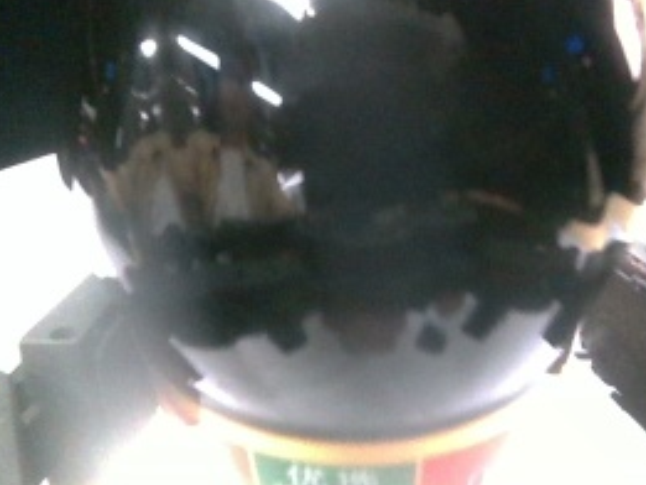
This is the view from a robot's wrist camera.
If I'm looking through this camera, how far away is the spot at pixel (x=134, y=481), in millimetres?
Maybe 195 mm.
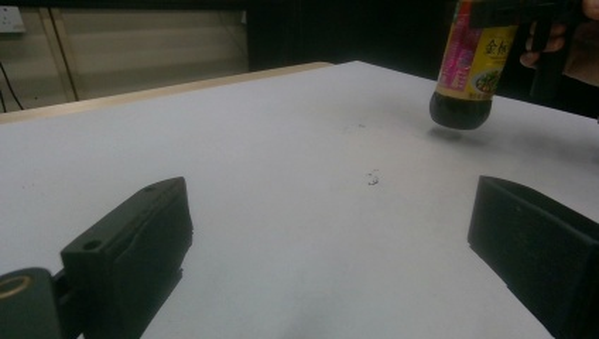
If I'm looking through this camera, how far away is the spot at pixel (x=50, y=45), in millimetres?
Maybe 1158 mm.
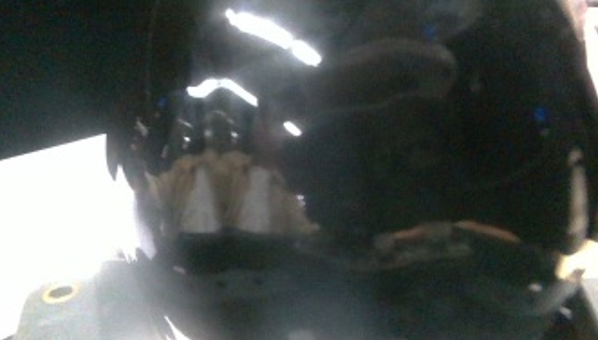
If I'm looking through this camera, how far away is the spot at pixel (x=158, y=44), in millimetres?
Maybe 63 mm.
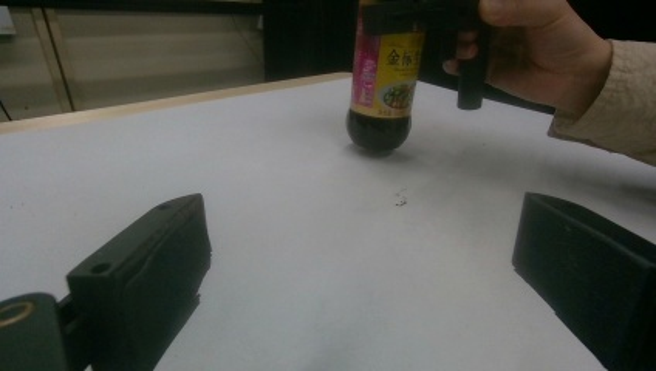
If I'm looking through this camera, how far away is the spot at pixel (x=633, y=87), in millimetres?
Maybe 255 mm.
